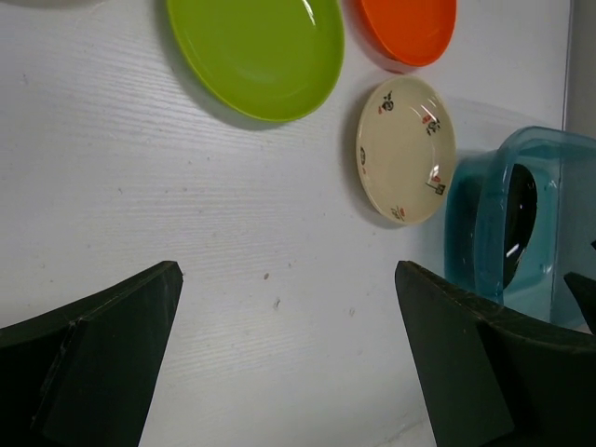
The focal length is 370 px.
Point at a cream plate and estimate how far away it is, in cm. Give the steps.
Position in the image: (406, 135)
Edge pixels: (405, 75), (405, 223)
Size in pixels = 223 - 75 = 148 px
Physical size ≈ 15.0 cm
Distance from the camera = focal length × physical size / size in pixels = 370 × 15.0 / 148 = 37.5 cm
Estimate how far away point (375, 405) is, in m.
0.40
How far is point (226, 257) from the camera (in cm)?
28.6
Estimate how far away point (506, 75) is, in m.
0.50
